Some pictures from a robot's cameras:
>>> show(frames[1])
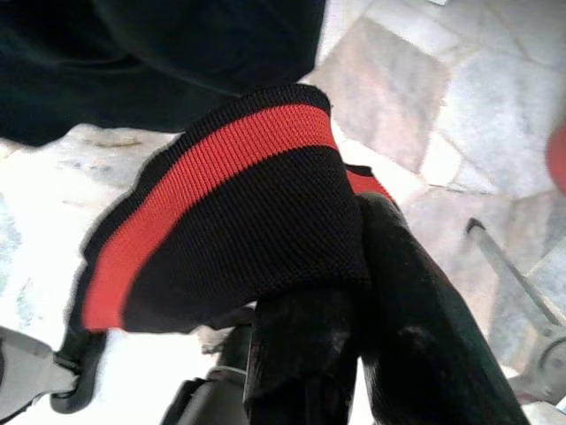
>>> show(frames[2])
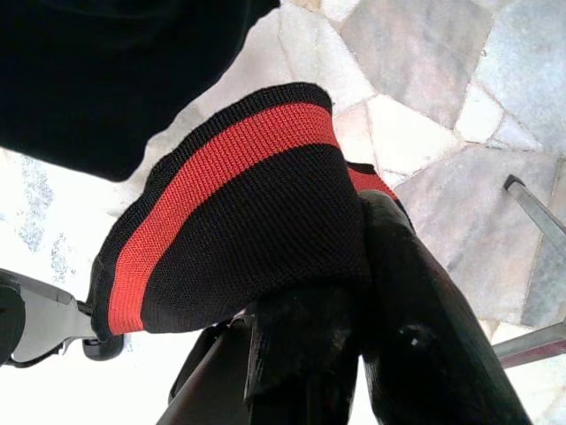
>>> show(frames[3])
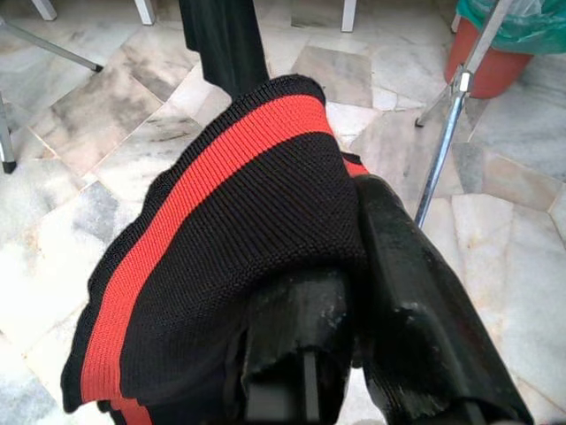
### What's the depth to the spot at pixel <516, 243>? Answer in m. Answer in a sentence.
The camera is separated from the spot at pixel <516, 243> by 0.863 m.

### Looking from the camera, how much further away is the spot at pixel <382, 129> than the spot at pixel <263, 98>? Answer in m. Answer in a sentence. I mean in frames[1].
The range offset of the spot at pixel <382, 129> beyond the spot at pixel <263, 98> is 0.687 m.

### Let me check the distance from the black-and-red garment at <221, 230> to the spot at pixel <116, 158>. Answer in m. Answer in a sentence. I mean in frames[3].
The distance from the black-and-red garment at <221, 230> to the spot at pixel <116, 158> is 1.066 m.

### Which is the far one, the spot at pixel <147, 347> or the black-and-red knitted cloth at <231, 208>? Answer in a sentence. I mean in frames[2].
Given the spot at pixel <147, 347> and the black-and-red knitted cloth at <231, 208>, the farther one from the lens is the spot at pixel <147, 347>.

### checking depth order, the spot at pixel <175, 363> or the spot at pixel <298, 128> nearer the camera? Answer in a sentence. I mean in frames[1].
Between the spot at pixel <175, 363> and the spot at pixel <298, 128>, the lens is nearest to the spot at pixel <298, 128>.

